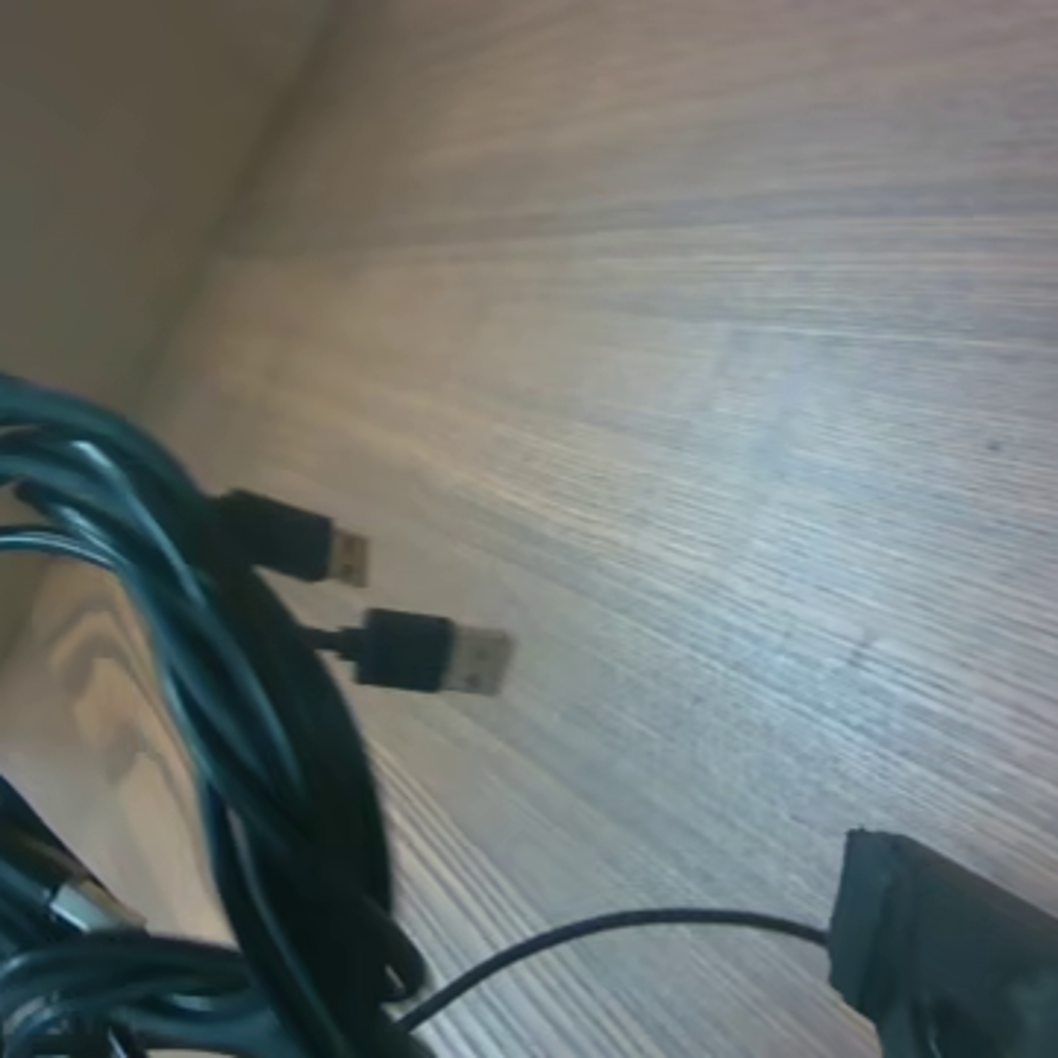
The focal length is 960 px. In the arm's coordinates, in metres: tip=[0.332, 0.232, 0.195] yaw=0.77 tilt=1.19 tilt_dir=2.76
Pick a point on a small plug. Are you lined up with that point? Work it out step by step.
Small plug: at (462, 659)
Where the gripper would land if lowered vertically: (1053, 1029)
Offset right in the image ≈ -0.181 m
Offset up in the image ≈ 0.156 m
Image right, in the arm's axes = (cos(yaw), sin(yaw)) = (cos(0.77), sin(0.77)) = (0.718, 0.696)
Image up, in the arm's axes = (-sin(yaw), cos(yaw)) = (-0.696, 0.718)
Move = offset right × image right + offset up × image up = -0.181 × (0.718, 0.696) + 0.156 × (-0.696, 0.718) = (-0.239, -0.014) m
Target = tip + move = (0.332, 0.232) + (-0.239, -0.014) = (0.093, 0.218) m
Distance to move = √((-0.239)² + (-0.014)²) = 0.239 m
Lined up (within 0.02 m)? 0.239 ≥ 0.02, so no
